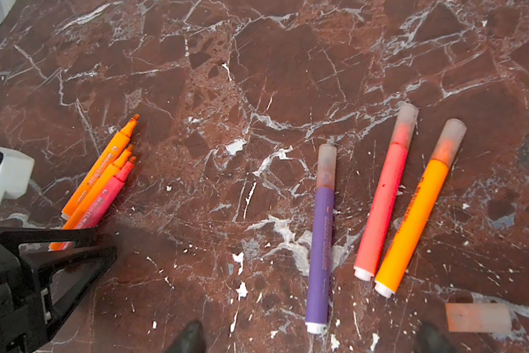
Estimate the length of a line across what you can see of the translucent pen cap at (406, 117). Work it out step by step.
Real size ≈ 3.4 cm
Edge pixels: (400, 144), (410, 103)
Apparent size = √((410 - 400)² + (144 - 103)²) = 42 px
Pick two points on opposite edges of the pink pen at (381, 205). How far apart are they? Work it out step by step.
Real size ≈ 13.4 cm
Edge pixels: (362, 279), (409, 104)
Apparent size = √((409 - 362)² + (279 - 104)²) = 181 px
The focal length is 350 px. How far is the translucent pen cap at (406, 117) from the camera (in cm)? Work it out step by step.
Distance from the camera = focal length × real size / apparent size = 350 × 3.4 / 42 = 28.3 cm
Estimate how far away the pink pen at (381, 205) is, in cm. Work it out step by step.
Distance from the camera = focal length × real size / apparent size = 350 × 13.4 / 181 = 25.9 cm
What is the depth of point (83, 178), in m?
0.394
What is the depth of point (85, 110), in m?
0.442
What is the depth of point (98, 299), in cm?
32.4
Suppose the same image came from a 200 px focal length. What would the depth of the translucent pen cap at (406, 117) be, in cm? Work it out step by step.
Distance from the camera = focal length × real size / apparent size = 200 × 3.4 / 42 = 16.2 cm
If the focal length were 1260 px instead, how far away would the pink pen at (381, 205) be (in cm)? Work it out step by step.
Distance from the camera = focal length × real size / apparent size = 1260 × 13.4 / 181 = 93.3 cm
